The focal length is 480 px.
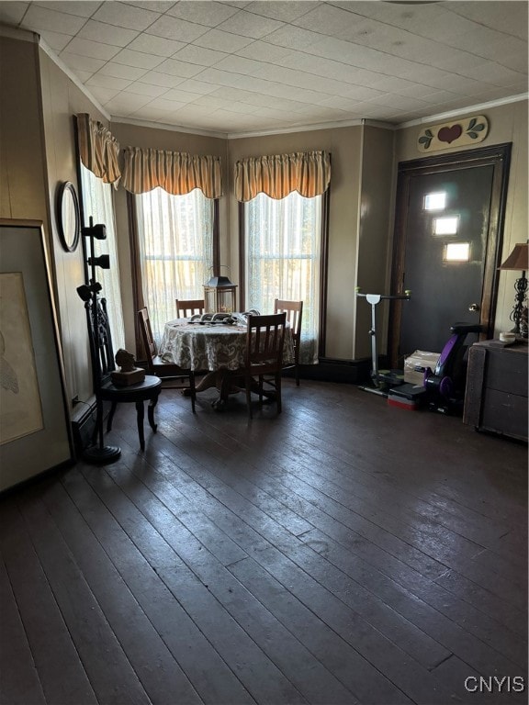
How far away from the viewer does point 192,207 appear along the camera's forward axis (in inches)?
209

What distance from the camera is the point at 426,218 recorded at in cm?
480

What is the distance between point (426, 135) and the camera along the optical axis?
15.3 ft

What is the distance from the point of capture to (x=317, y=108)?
444 centimetres

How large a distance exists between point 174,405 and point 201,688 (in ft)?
9.97

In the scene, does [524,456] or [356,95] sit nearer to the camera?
[524,456]

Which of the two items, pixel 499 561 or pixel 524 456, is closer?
pixel 499 561

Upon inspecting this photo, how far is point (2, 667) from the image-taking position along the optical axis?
1.68 metres

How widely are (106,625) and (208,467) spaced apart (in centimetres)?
140

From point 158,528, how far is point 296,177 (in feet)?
12.7

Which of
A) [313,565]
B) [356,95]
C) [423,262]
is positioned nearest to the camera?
[313,565]

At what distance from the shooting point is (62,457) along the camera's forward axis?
3.12m

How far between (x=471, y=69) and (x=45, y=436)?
12.6 ft

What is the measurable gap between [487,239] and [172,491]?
3.51m

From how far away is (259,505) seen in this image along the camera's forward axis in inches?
107

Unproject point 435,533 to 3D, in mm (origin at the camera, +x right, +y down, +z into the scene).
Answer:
(885, 938, 2475)

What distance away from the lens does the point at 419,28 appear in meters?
2.75

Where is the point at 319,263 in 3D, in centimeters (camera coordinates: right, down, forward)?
(60, -97, 523)

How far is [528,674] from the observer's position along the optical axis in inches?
65.3

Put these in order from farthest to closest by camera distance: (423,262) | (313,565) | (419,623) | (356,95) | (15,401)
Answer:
(423,262)
(356,95)
(15,401)
(313,565)
(419,623)

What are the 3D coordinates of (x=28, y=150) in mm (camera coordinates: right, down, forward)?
(-1471, -1264, 2988)

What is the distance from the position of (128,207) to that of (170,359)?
1.77 m

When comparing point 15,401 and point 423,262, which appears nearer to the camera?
point 15,401
